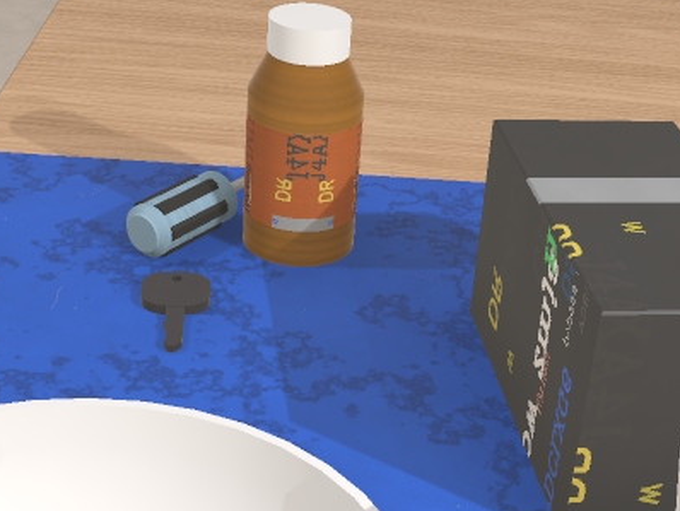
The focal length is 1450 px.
Checking: how far is the screwdriver near <181, 212> from my camera right now? No need to be exact. Answer in a sentence.
Its depth is about 55 cm.
Checking: how far is the bottle near <303, 139> from my camera right now? No need to be exact. Answer in a sentence.
Its depth is about 53 cm.
Checking: how far is the box near <622, 310> from my camera right now? No need to be exact. Answer in a sentence.
Its depth is about 38 cm.
Checking: how far is the key near <175, 301> from my camera right now? No need to be exact. Answer in a sentence.
Its depth is about 52 cm.
Checking: how far is pixel <216, 448> from my camera right now? No need to be exact. Answer in a sentence.
Its depth is about 38 cm.
Checking: how far is pixel <231, 98> from my camera right now? No need to be exact. Answer in a sentence.
Its depth is about 69 cm.
